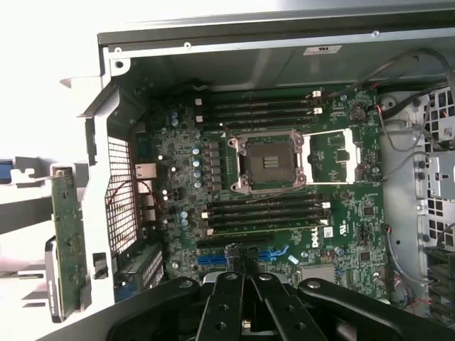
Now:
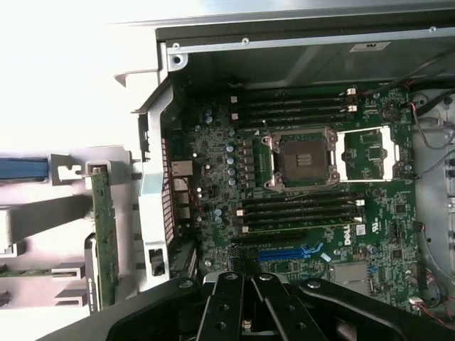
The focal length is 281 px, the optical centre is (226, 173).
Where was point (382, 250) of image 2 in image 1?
[350, 252]
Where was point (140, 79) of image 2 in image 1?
[85, 83]
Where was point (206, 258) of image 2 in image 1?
[173, 261]
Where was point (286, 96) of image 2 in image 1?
[253, 98]
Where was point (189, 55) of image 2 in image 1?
[131, 59]
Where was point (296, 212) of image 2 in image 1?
[262, 215]
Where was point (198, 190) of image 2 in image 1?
[164, 192]
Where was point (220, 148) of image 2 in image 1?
[187, 151]
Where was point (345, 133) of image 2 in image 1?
[310, 135]
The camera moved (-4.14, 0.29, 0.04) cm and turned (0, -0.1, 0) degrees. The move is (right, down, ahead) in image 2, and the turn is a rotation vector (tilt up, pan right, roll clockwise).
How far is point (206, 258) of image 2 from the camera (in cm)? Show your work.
In image 1: (173, 261)
Lens distortion: small
With the camera's turn undone = (173, 261) rotated by (0, 0.1, 0) degrees = (174, 261)
Parallax in x = 174 - 206 = -32 px
Pixels from centre = 174 - 226 = -52 px
Depth = (focal length × move right - pixels from centre × move ahead) / parallax = (281 × (-4.14) - (-52) × 0.04) / (-32) = (-1163.34 - (-2.08)) / (-32) = -1161.26 / (-32) = 36.3 cm
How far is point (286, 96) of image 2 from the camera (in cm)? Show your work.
In image 1: (253, 98)
Lens distortion: small
With the camera's turn undone = (253, 98) rotated by (0, 0.1, 0) degrees = (253, 98)
Parallax in x = 253 - 286 = -33 px
Pixels from centre = 253 - 226 = 27 px
Depth = (focal length × move right - pixels from centre × move ahead) / parallax = (281 × (-4.14) - 27 × 0.04) / (-33) = (-1163.34 - 1.08) / (-33) = -1164.42 / (-33) = 35.3 cm
